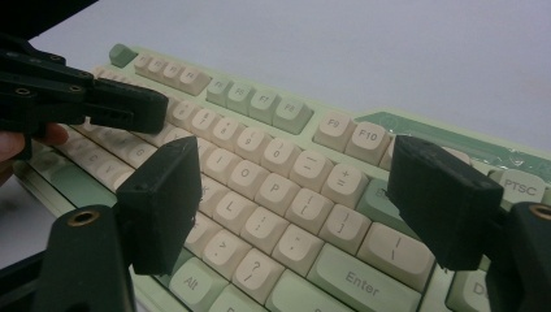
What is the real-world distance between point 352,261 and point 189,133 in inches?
4.72

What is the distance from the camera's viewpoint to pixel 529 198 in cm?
11.0

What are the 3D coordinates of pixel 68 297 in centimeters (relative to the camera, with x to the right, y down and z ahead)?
(-3.3, 2.3, 4.5)

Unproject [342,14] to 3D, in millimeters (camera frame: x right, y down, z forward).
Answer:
(69, -144, 287)

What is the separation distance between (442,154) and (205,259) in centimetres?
10.5

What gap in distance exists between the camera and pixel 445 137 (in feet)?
0.466

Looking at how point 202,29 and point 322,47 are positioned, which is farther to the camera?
point 202,29

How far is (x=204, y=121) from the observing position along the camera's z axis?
0.176 meters

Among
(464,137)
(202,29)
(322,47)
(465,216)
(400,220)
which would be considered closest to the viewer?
(465,216)

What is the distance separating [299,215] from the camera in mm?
132

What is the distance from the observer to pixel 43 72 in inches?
6.23

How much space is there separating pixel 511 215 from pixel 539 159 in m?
0.087

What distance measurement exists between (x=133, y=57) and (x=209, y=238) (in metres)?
0.196

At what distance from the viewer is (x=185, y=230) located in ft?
0.271

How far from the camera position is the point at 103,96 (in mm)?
163

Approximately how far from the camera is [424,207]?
84mm

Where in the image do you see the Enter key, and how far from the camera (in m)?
[360, 280], 0.111 m
